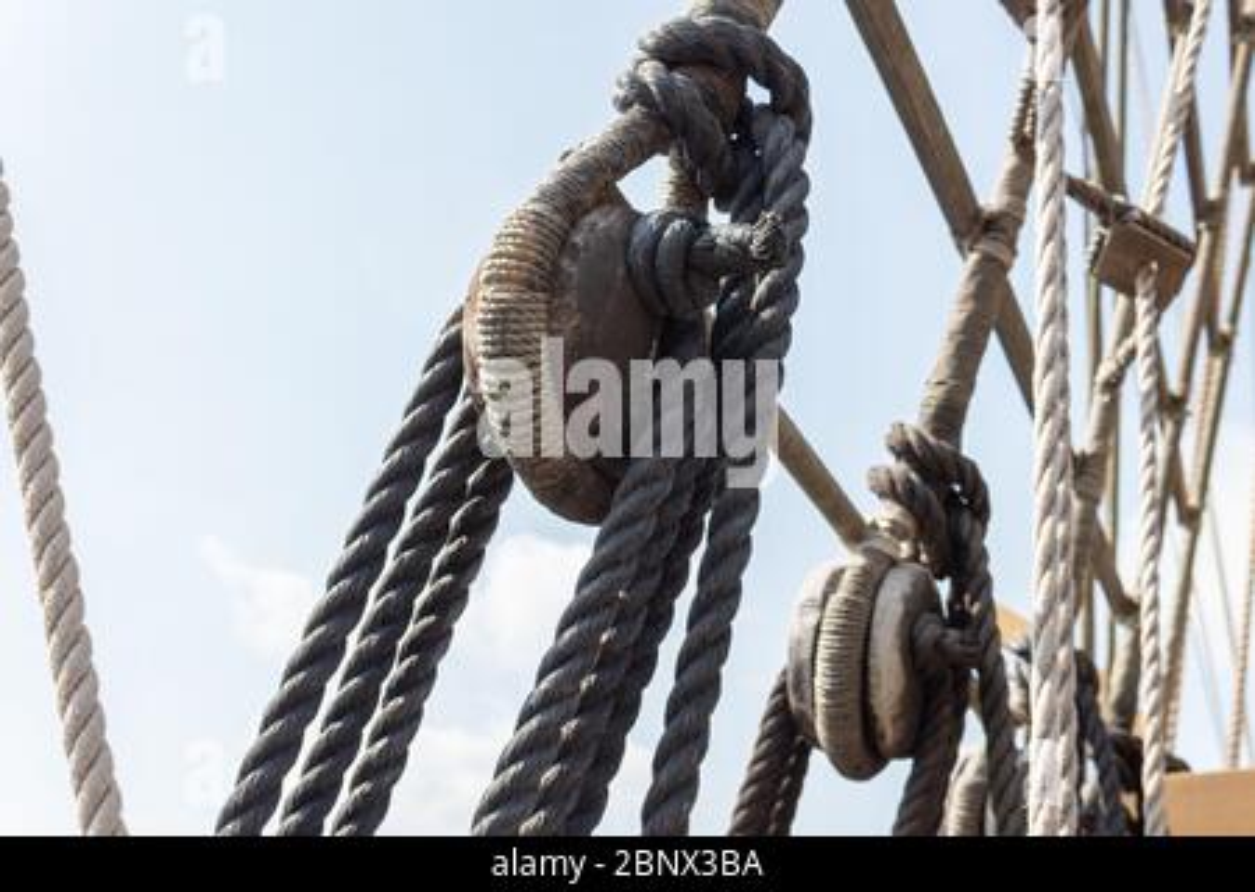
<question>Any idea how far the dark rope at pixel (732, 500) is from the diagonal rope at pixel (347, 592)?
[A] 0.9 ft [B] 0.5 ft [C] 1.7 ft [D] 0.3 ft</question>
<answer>A</answer>
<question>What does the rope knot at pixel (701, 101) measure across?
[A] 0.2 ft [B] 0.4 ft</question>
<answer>B</answer>
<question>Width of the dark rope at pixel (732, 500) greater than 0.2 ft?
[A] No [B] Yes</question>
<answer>A</answer>
